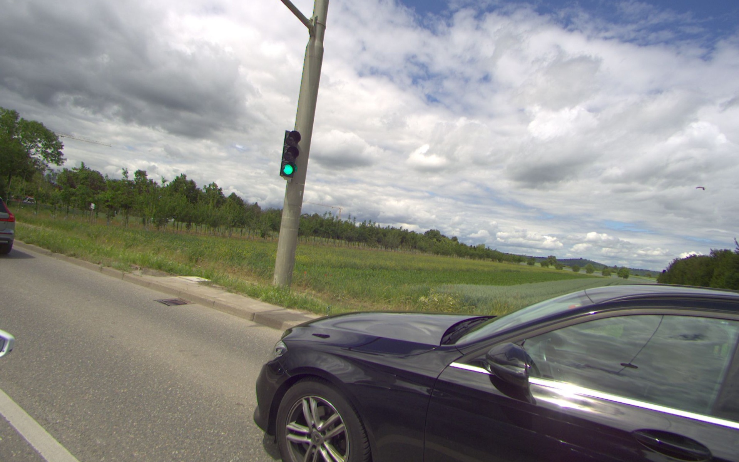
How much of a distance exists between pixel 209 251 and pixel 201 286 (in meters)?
13.4

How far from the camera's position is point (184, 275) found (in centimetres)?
906

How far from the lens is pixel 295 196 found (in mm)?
7442

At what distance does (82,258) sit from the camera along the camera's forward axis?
369 inches

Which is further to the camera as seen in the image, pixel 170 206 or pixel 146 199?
pixel 170 206

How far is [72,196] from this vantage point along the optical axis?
36.3 meters

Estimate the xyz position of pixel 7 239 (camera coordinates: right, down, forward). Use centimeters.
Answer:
(-833, -4, 871)

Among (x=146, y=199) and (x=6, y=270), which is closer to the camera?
(x=6, y=270)

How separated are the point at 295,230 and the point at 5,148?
206ft

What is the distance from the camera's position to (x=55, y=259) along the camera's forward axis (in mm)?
9846

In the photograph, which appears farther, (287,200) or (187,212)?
(187,212)

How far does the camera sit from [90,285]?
23.7 feet

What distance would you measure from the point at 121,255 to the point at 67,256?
1.12 metres

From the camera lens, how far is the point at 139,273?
8435mm

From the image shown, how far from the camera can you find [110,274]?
8.35 metres

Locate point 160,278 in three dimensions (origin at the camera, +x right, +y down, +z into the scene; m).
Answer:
(-4.61, 0.77, 8.31)

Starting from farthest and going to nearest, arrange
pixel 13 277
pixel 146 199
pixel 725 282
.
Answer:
pixel 146 199
pixel 725 282
pixel 13 277

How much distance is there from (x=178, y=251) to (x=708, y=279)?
142 ft

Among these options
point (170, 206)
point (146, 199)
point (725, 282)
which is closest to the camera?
point (725, 282)

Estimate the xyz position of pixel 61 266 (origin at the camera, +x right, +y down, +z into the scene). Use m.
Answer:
(-7.27, 0.56, 8.92)

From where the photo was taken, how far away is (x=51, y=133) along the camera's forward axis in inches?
2072

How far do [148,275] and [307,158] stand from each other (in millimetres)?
4409

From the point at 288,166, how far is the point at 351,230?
6798 cm
